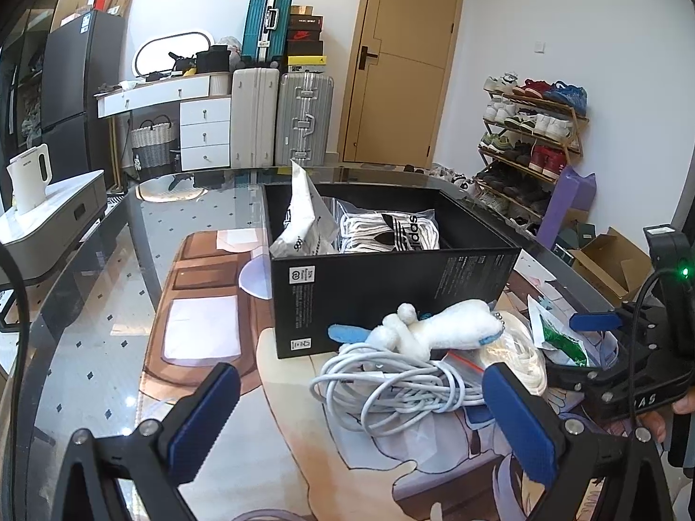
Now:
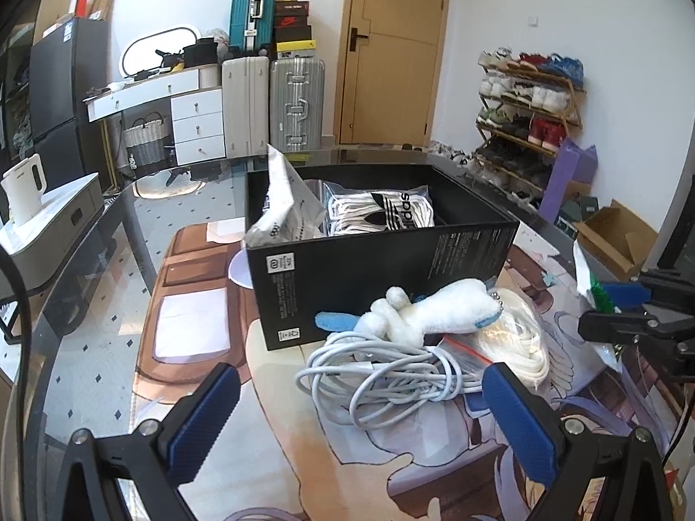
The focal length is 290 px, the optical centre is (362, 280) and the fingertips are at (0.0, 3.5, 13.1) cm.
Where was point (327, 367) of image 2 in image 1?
[343, 375]
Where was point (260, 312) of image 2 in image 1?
[276, 321]
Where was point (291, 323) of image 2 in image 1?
[304, 333]
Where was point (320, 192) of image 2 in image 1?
[333, 209]
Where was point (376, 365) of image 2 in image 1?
[387, 375]
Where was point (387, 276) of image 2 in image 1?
[396, 294]
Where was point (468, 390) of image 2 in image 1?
[470, 402]
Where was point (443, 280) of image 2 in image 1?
[448, 300]
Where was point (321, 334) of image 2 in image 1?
[332, 345]
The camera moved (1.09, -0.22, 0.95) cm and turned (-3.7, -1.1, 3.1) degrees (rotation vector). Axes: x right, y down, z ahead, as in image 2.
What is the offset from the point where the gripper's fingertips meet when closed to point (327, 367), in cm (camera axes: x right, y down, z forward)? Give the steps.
Match in image 1: (343, 375)
Lens distortion: small
With the camera's turn undone = (343, 375) rotated by (3.7, 1.1, -3.1) degrees = (353, 355)
Disparity in x = 353 - 327 = 26 px
Pixels from centre = 353 - 362 = -9 px
Depth = (focal length * move right - pixels from centre * move ahead) / disparity = (290 * 1.09 - (-9) * 0.95) / 26 = (316.1 - (-8.55)) / 26 = 324.65 / 26 = 12.5 cm
Right of the camera: about -1.6 cm
Down from the camera: about 3.9 cm
From the fingertips = (right, down, depth) - fingertips = (-1.6, 3.9, 12.5) - (0.0, 3.5, 13.1) = (-1.6, 0.4, -0.6) cm
Between the fingers? yes
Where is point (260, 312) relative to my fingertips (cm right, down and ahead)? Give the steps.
Match in image 1: (276, 321)
Lens distortion: too large to triangulate
Depth by eye: about 14.8 cm
Right of the camera: about -5.5 cm
Down from the camera: about 1.7 cm
From the fingertips = (right, down, depth) - fingertips = (-5.5, 1.7, 14.8) - (0.0, 3.5, 13.1) = (-5.5, -1.8, 1.7) cm
Between the fingers? no
